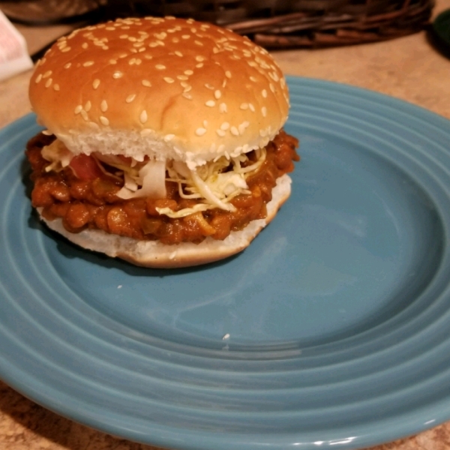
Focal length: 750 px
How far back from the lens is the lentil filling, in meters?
0.306 m
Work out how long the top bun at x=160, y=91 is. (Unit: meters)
0.103 m
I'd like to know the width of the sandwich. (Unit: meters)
0.106 m
